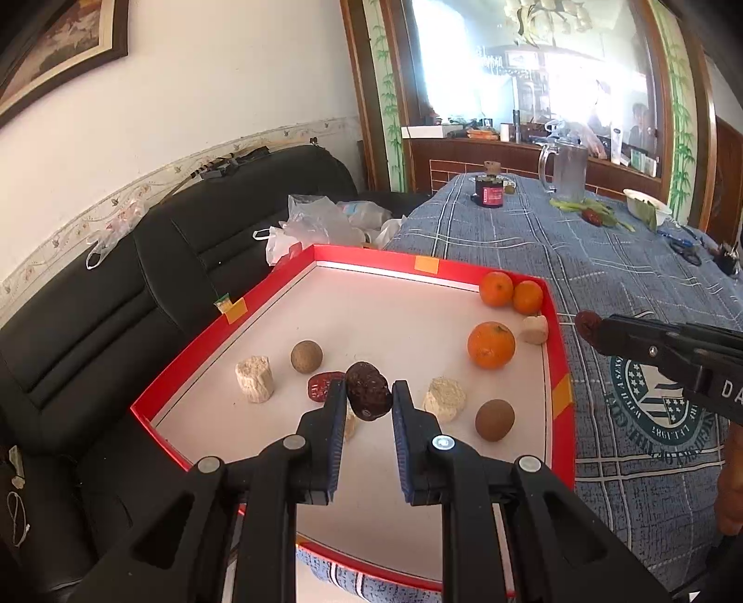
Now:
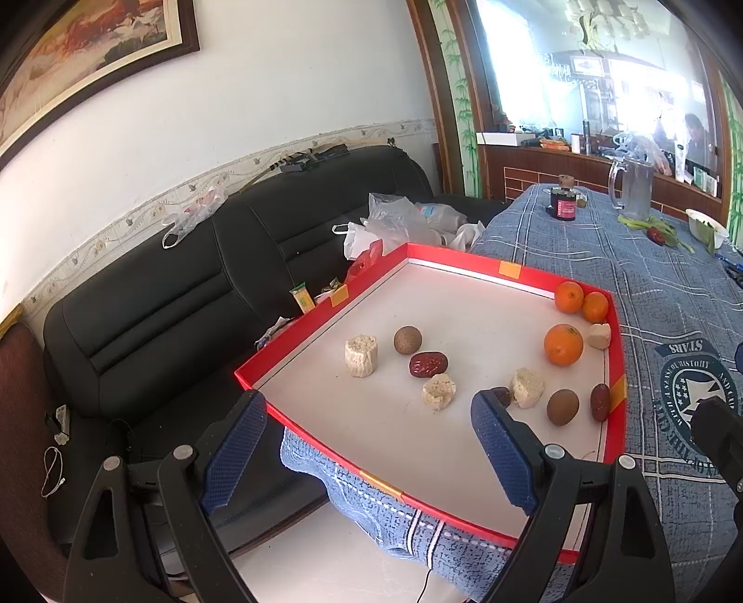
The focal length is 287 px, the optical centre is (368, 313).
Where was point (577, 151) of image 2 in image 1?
[506, 139]
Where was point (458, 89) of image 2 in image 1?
[385, 84]
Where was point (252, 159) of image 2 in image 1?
[173, 168]
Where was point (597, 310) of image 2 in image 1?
[530, 300]
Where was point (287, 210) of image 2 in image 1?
[207, 218]
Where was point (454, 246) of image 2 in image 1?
[377, 243]
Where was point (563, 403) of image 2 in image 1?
[495, 414]
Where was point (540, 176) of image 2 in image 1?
[467, 167]
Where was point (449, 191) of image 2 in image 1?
[374, 187]
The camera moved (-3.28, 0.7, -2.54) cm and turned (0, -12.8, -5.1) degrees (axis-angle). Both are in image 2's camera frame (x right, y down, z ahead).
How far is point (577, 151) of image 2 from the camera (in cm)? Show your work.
Same point in image 1: (506, 139)
Lens distortion: too large to triangulate
Depth ≈ 80.4 cm
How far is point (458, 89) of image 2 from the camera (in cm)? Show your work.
Same point in image 1: (385, 84)
Lens distortion: too large to triangulate
Depth ≈ 113.7 cm
